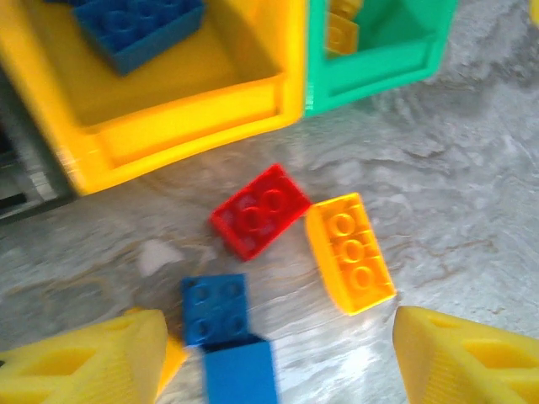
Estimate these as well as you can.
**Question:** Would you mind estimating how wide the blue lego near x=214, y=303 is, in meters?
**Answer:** 0.031 m

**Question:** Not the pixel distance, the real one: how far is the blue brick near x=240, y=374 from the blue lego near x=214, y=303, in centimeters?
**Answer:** 3.4 cm

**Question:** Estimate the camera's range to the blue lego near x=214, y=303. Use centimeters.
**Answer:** 15.9 cm

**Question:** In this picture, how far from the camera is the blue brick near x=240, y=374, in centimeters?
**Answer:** 14.4 cm

